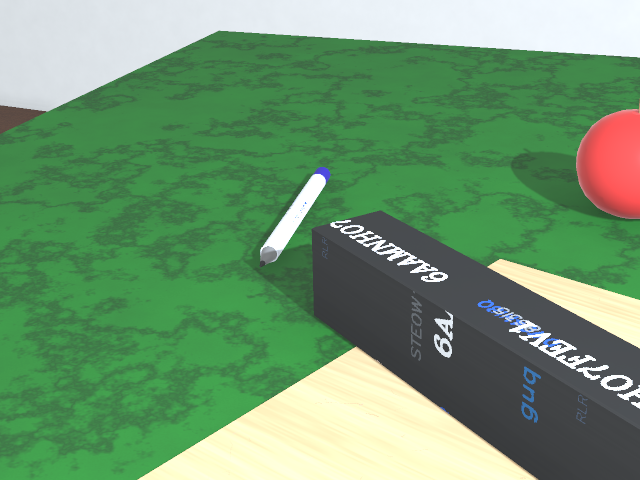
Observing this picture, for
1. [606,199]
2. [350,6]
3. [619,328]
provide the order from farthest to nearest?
[350,6], [606,199], [619,328]

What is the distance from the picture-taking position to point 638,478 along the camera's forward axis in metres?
0.34

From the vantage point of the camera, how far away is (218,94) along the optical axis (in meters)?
0.90

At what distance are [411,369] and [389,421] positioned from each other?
29 mm

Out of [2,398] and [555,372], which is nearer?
[555,372]

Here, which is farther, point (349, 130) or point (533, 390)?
point (349, 130)

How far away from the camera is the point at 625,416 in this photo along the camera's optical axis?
34.4cm

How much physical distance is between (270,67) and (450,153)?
11.49 inches

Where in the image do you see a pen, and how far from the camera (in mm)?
(293, 217), 612 mm

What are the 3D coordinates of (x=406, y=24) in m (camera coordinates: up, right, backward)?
(0.586, 0.235, -2.863)

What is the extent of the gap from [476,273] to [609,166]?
0.610 feet

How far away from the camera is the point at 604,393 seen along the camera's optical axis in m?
0.36

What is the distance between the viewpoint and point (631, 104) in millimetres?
844

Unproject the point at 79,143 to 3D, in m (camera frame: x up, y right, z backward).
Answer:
(0.071, -0.178, -0.779)

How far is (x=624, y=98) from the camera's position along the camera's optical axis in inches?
33.85

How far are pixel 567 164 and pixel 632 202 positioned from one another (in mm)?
122

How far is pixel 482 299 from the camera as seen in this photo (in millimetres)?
424

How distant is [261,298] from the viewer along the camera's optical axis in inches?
21.16
